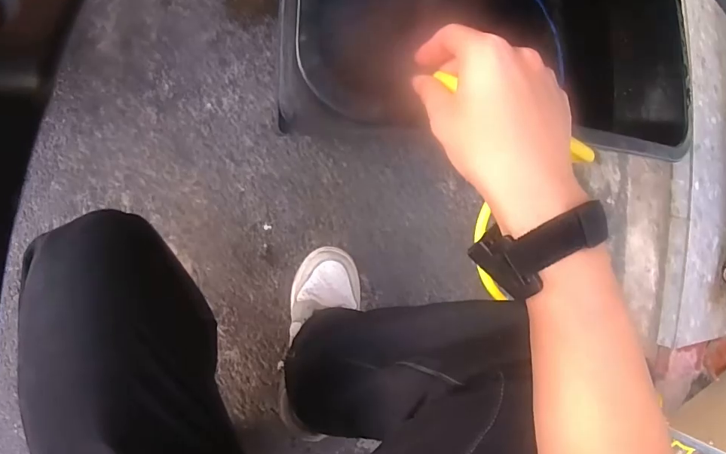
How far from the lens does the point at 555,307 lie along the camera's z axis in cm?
22.6

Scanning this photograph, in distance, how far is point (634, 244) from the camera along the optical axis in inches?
37.89

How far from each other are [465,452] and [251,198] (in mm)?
460

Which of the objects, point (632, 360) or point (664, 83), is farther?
point (664, 83)

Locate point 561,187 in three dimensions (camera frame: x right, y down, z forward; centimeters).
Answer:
(10.1, -2.3, 22.4)

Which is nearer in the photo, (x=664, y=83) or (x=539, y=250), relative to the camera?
(x=539, y=250)

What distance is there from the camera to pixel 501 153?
23.2cm

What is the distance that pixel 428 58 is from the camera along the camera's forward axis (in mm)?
297

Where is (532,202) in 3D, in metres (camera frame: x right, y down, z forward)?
(0.085, -0.014, 0.224)

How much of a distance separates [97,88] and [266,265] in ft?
1.205

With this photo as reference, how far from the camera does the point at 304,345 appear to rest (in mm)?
555

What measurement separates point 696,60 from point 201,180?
3.873ft

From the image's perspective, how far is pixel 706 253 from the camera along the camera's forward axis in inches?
39.00

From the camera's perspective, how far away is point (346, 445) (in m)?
0.710

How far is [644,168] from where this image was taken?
0.972 metres

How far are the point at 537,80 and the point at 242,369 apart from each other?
0.569m

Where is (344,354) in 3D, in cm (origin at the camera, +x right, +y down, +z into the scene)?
(-2.2, 14.2, 50.7)

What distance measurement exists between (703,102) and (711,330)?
26.26 inches

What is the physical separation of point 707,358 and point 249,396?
1.310 m

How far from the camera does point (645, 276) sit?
978 mm
